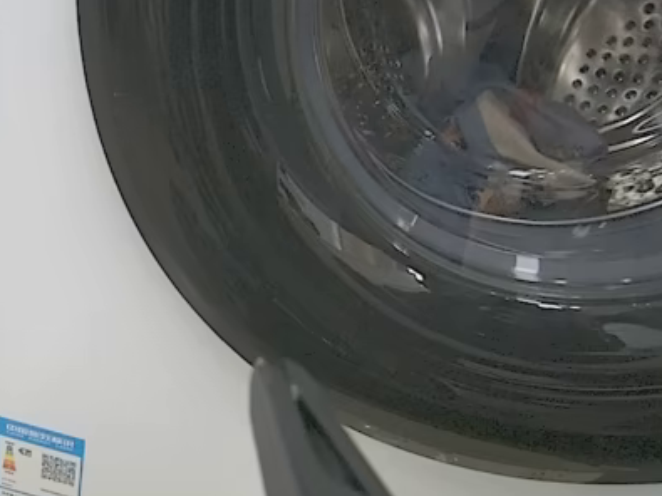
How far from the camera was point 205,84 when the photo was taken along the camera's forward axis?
371 mm

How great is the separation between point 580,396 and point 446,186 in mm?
117

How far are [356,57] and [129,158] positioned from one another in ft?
0.39

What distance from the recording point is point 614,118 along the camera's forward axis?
43.3 cm

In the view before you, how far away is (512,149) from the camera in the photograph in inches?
17.27

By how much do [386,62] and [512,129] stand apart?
0.231 ft

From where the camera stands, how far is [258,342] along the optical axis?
424mm

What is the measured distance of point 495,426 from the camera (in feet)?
1.44

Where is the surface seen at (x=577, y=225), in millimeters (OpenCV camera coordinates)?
(118, -11, 451)

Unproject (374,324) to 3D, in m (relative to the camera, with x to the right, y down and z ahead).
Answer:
(0.020, 0.038, 0.425)

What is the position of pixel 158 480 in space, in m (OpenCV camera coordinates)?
(-0.110, 0.152, 0.528)

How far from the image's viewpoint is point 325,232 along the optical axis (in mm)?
416

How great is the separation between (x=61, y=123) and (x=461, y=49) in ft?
0.64

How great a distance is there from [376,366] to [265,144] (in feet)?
0.40

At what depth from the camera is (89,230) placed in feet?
1.41

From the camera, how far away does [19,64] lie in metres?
0.38

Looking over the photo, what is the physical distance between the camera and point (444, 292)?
434 millimetres

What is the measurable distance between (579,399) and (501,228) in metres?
0.09
